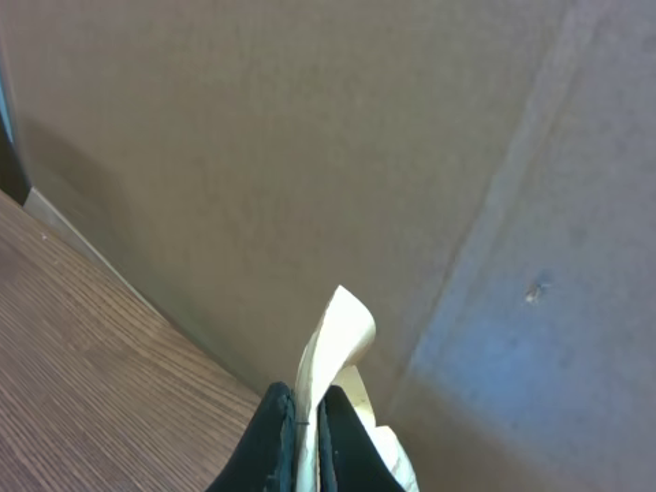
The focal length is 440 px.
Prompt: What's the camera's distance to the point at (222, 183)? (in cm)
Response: About 36.2 centimeters

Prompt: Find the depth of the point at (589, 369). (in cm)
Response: About 23.4 centimeters

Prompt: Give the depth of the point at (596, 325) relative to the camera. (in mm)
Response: About 225 millimeters

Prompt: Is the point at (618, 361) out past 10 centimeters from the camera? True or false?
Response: True

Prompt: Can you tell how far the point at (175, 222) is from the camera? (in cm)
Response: About 42.6 centimeters

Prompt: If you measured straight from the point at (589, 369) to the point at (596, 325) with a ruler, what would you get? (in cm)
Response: About 2.7 centimeters

